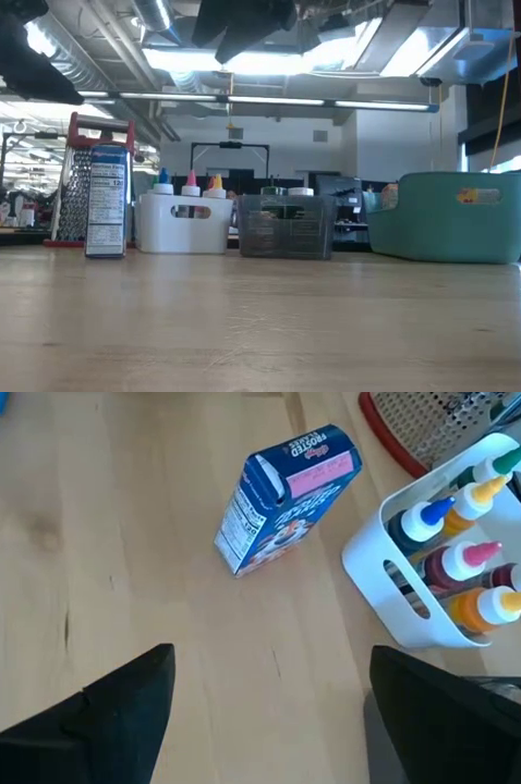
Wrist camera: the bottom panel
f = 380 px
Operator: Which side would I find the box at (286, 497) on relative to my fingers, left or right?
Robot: right
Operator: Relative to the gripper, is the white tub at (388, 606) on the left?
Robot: no
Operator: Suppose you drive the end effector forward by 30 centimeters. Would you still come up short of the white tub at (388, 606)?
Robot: no
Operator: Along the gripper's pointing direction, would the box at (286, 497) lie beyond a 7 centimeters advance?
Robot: yes
